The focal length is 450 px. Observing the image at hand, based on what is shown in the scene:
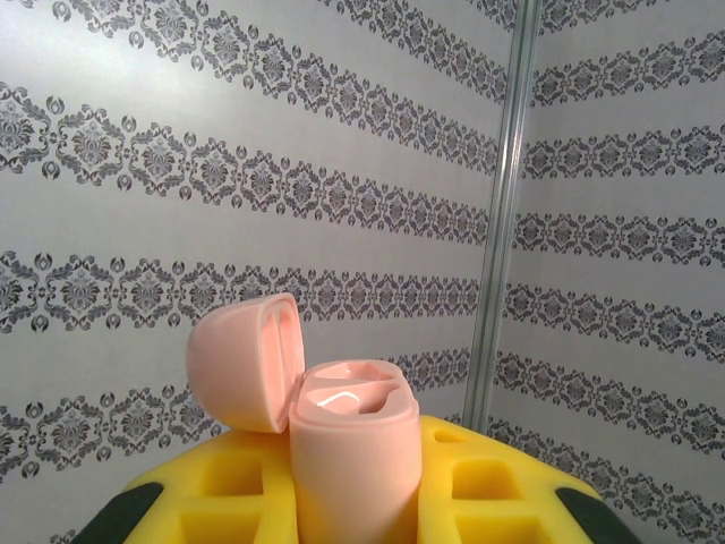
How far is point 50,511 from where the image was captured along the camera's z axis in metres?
0.414

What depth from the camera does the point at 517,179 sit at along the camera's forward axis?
0.851m

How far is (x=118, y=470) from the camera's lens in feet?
1.480

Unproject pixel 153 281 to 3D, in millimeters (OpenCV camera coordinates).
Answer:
(-206, 6, 455)

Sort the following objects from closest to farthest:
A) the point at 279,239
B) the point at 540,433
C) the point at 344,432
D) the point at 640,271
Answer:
1. the point at 344,432
2. the point at 279,239
3. the point at 640,271
4. the point at 540,433

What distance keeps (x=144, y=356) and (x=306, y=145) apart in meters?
0.311

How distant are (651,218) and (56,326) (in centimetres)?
80.3

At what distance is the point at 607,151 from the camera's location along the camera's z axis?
2.425 feet

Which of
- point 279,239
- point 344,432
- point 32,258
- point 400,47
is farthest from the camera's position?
point 400,47

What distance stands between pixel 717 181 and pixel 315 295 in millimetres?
597

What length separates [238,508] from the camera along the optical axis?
64 mm

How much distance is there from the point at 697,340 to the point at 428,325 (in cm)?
39.6

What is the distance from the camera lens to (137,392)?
0.457 meters

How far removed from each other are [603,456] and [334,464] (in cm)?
82.7

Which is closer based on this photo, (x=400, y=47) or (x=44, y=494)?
(x=44, y=494)

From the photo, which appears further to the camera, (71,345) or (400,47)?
(400,47)

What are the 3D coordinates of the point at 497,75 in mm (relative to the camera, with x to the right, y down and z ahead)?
(269, -376, 832)

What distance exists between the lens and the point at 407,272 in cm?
72.5

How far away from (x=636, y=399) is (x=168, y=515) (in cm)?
80.9

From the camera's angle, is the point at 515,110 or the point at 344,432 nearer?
the point at 344,432

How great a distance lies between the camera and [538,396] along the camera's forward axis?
2.664ft

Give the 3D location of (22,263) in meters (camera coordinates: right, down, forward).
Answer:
(-0.286, -0.010, 0.378)

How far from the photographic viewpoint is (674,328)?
66.3cm
